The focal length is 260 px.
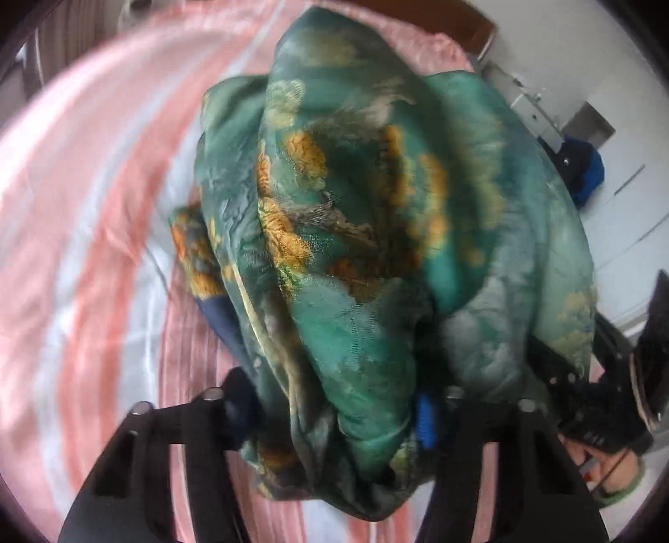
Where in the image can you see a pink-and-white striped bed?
[83, 217]

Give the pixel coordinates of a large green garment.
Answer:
[355, 234]

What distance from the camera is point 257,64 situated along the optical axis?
33.0 cm
